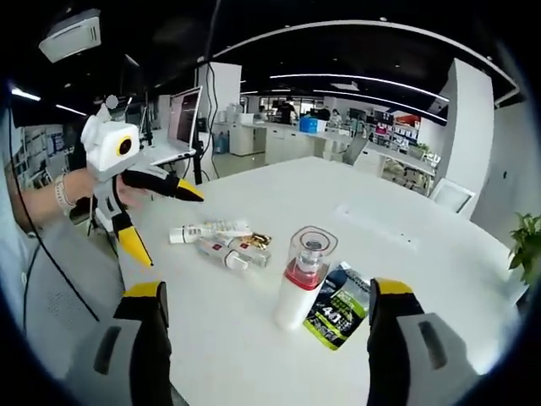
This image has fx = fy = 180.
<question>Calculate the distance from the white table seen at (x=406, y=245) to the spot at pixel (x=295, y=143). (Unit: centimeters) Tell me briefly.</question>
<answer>My estimate is 259.0 cm.</answer>
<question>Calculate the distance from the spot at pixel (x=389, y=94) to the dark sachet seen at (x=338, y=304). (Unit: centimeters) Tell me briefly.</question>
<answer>My estimate is 613.1 cm.</answer>
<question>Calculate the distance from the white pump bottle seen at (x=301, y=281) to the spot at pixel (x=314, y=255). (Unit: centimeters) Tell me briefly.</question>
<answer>My estimate is 3.2 cm.</answer>
